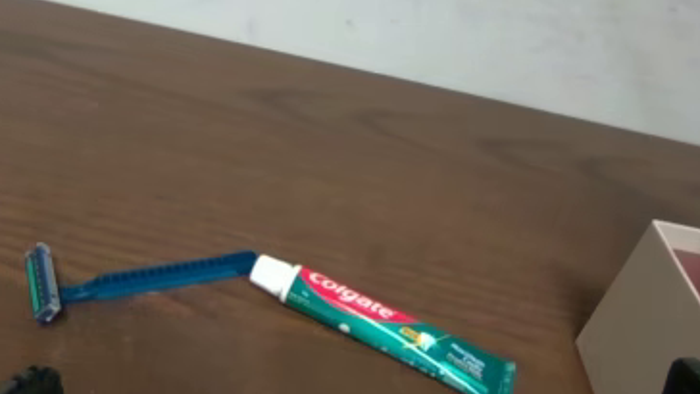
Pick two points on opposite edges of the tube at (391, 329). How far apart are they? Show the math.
Real size ~ 14.5 cm
Edge pixels: (256, 262), (511, 389)
Size in the image = sqrt((511 - 256)**2 + (389 - 262)**2) = 285 px
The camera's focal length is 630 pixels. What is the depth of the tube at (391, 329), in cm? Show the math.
Distance = focal length * real size / size in the image = 630 * 14.5 / 285 = 32.1 cm
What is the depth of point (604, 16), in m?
0.588
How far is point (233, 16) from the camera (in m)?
0.594
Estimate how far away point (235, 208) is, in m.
0.394
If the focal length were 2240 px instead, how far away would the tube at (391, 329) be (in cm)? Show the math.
Distance = focal length * real size / size in the image = 2240 * 14.5 / 285 = 114.0 cm
